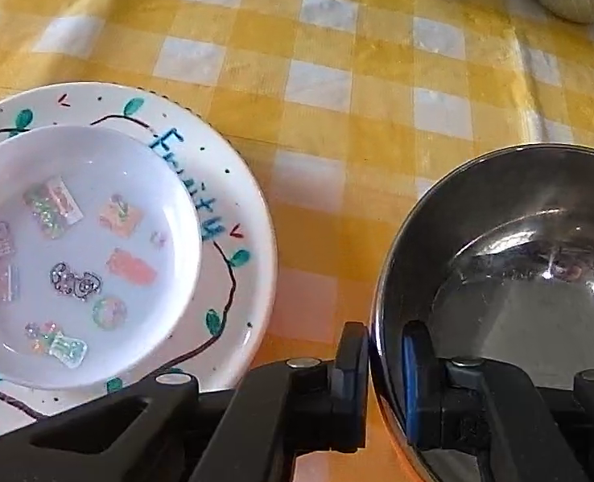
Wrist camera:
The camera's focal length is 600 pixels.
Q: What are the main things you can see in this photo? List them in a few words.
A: Painted plate, white dish, small charms, metal bowl, tablecloth, gripper
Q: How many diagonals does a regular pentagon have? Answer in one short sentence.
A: A regular pentagon has five diagonals.
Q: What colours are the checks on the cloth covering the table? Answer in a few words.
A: Yellow and white
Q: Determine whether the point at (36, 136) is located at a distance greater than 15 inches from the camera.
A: Nope.
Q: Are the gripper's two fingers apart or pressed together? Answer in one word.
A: Apart
